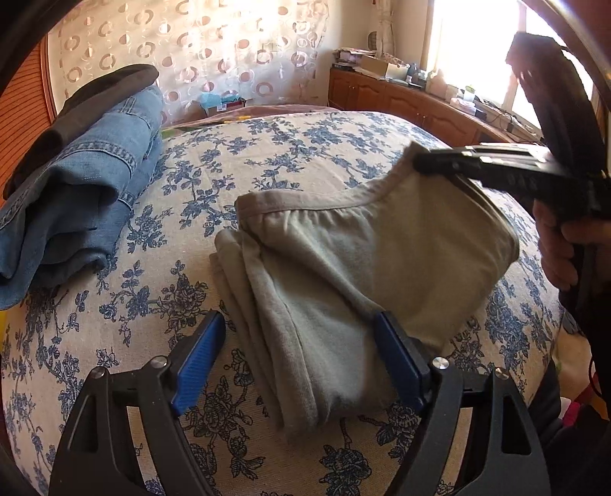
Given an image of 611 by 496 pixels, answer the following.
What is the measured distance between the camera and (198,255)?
15.0 centimetres

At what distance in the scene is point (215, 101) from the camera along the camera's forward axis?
4.672 feet

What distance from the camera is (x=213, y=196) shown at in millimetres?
192

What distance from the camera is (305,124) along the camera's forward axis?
321 millimetres

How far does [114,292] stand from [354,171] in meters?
0.242

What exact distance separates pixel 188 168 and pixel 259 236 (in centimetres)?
17.1

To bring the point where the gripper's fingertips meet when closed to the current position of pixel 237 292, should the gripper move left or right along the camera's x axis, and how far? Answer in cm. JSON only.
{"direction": "left", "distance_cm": 3.1}

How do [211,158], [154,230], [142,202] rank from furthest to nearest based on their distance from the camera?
1. [211,158]
2. [142,202]
3. [154,230]

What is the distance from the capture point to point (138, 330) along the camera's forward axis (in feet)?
0.366

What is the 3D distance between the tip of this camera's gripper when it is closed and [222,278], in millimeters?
52

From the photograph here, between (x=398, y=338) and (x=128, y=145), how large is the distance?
0.201 meters

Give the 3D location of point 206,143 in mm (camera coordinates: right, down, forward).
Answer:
(-123, -149, 270)

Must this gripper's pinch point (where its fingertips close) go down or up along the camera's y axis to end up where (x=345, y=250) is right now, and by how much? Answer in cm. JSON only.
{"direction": "up", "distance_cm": 3.8}

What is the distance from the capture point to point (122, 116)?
0.128 meters

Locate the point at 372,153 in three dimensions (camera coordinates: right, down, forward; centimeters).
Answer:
(9.1, -12.8, 26.6)

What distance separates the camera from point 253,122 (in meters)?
0.318

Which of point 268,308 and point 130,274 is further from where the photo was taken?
point 130,274

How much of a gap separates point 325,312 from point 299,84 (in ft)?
7.254

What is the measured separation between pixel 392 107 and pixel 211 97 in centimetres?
135.3

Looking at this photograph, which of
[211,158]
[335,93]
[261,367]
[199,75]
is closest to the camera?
[261,367]

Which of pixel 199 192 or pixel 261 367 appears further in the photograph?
pixel 199 192

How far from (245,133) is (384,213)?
243mm

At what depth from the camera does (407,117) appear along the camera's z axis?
1.277m

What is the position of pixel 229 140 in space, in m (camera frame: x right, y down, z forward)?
(-0.092, -0.152, 0.274)

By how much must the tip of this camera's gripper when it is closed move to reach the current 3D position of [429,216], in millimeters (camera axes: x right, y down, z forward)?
(86, -62, 8)

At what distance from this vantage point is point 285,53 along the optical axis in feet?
4.672
